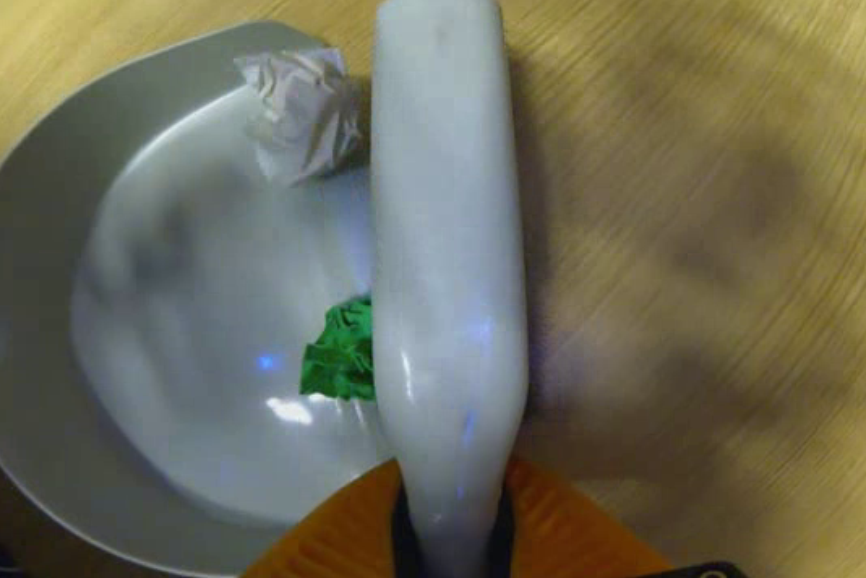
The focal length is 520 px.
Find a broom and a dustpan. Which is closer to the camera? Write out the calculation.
Broom: at (445, 247), depth ≈ 11.4 cm
Dustpan: at (154, 312), depth ≈ 17.7 cm
Depths: 11.4 < 17.7
Closer to the camera: broom
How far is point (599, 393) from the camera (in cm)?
14.2
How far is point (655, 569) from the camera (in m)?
0.07
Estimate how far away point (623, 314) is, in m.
0.15
